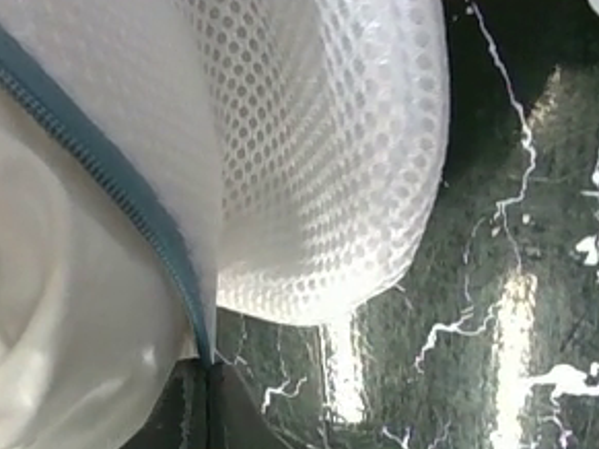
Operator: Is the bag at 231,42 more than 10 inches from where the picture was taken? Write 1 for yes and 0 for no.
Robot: 0
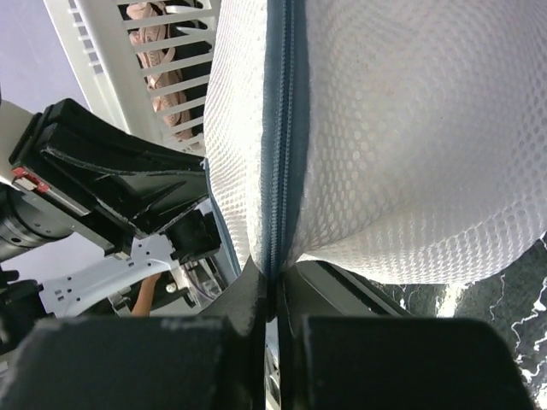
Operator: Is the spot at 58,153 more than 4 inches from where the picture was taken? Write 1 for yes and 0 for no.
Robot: 1
